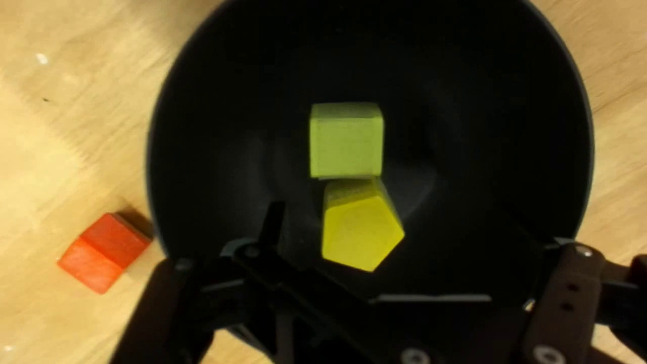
Looking at the yellow five-sided block at (361, 234) and the spot at (433, 235), the one further back is the spot at (433, 235).
The depth of the spot at (150, 256) is 23 centimeters.
When the spot at (108, 169) and the spot at (332, 47) are compared by distance to the camera, the closer is the spot at (332, 47).
Taking depth into account, the yellow five-sided block at (361, 234) and the spot at (332, 47) are 9 centimeters apart.
From where the picture was taken, the spot at (143, 30) is about 19 centimeters away.
The distance from the camera to the spot at (212, 310) is 11 centimeters.
The 3D distance between the spot at (152, 69) and the spot at (108, 169) comes to 6 centimeters.
The distance from the camera to the spot at (152, 69) is 19 centimeters.
